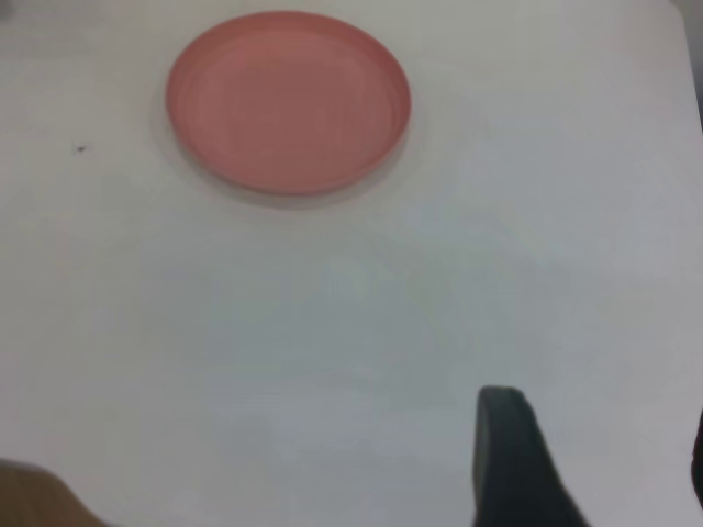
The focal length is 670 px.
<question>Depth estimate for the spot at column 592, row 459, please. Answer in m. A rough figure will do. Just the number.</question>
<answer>0.44</answer>
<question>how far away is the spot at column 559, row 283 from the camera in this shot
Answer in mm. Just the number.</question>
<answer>505</answer>
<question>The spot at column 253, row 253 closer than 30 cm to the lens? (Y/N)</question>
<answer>N</answer>
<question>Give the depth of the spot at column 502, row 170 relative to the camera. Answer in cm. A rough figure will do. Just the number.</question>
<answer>56</answer>
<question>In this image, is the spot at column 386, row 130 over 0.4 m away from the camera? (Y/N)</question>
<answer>Y</answer>
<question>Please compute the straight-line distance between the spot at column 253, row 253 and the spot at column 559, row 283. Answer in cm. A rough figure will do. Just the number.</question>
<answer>23</answer>
